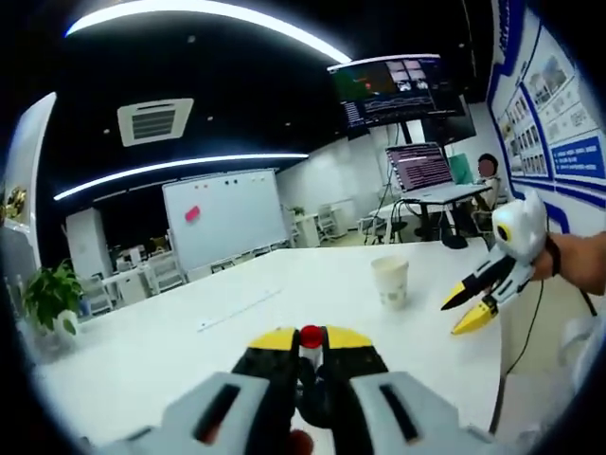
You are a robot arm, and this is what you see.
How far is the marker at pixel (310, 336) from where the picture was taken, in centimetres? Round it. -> The marker at pixel (310, 336) sits about 11 centimetres away.
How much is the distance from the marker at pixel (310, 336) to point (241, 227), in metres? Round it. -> Straight line: 1.36 metres.
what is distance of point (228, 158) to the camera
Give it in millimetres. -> 4174 millimetres from the camera.
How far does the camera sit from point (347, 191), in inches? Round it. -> The depth is 206 inches.
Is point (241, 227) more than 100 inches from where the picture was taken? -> no
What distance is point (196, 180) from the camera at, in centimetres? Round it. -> The depth is 117 centimetres.
